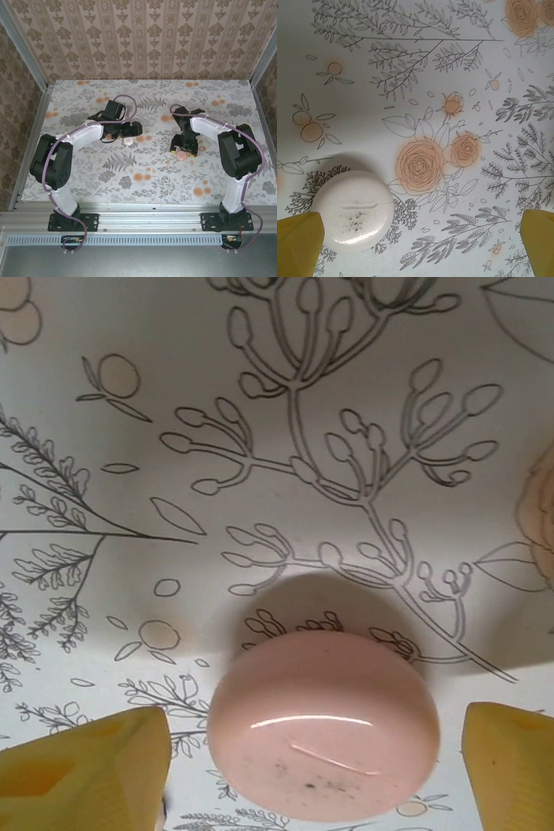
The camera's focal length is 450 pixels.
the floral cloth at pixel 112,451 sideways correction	3.6 cm left
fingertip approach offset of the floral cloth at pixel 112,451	1.0 cm
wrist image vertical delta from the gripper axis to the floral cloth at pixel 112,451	5.5 cm up
